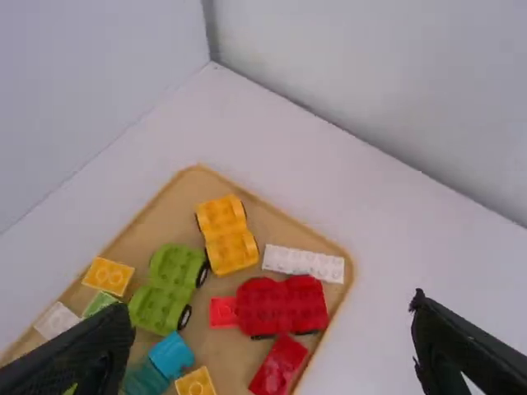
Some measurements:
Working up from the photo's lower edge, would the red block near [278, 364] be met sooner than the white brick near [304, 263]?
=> Yes.
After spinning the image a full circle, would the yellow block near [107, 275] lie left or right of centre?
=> Left.
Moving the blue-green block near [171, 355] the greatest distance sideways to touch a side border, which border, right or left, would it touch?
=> Right.
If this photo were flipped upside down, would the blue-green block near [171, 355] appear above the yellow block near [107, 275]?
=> Yes.
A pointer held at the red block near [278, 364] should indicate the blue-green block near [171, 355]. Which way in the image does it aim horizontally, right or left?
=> Left.
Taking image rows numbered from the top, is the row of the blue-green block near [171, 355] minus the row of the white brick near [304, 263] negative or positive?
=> Positive.
